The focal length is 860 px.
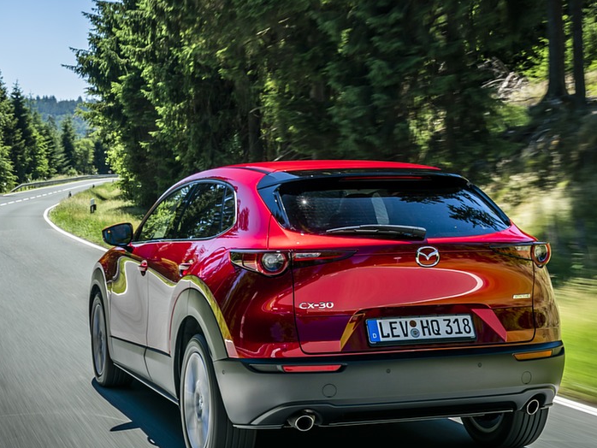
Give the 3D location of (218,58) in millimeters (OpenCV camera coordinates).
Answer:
(-1712, -3541, 18478)

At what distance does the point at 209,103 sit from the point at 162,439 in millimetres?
22004

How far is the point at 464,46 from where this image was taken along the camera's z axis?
14.0 m

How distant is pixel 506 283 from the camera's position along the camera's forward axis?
4.40m

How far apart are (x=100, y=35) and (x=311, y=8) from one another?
31.0m

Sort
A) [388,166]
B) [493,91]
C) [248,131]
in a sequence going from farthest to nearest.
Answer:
[248,131] > [493,91] > [388,166]

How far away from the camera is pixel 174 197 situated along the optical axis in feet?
19.7

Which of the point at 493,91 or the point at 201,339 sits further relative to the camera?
the point at 493,91

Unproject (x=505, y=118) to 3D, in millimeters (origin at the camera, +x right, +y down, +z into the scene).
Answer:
(3359, -1712, 14187)

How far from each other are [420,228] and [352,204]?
0.39m

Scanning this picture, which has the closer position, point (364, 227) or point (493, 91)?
point (364, 227)

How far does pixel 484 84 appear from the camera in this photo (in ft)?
46.0

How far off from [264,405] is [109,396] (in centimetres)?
268

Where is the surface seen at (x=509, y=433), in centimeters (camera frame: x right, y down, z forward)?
(119, 118, 493)

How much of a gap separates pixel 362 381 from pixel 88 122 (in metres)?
44.6

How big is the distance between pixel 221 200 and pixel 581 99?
18.4 m

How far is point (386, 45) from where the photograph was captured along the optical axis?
14.1m

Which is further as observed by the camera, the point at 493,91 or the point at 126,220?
the point at 126,220

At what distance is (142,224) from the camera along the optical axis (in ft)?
20.6

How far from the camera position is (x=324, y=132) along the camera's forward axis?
16025 millimetres

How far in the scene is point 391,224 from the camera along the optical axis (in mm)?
4527

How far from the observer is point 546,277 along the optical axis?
4593 millimetres

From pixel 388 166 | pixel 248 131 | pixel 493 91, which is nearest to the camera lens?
pixel 388 166
